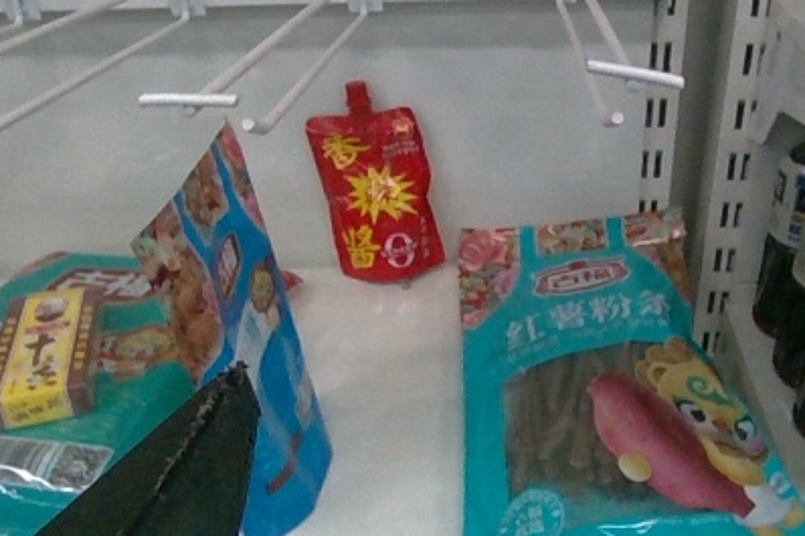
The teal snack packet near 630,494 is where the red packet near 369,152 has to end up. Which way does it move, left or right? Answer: right
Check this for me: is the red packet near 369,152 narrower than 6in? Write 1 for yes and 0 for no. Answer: 1
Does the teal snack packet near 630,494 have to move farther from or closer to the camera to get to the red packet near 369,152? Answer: farther
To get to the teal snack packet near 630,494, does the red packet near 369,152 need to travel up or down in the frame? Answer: down
